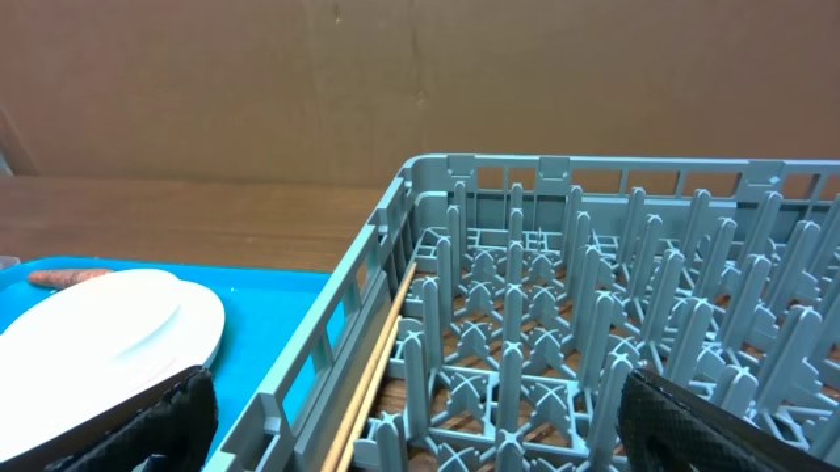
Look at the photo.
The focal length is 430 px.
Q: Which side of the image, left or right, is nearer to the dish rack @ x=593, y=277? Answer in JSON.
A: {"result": "right"}
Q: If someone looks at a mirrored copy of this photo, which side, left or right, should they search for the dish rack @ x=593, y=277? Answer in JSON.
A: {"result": "left"}
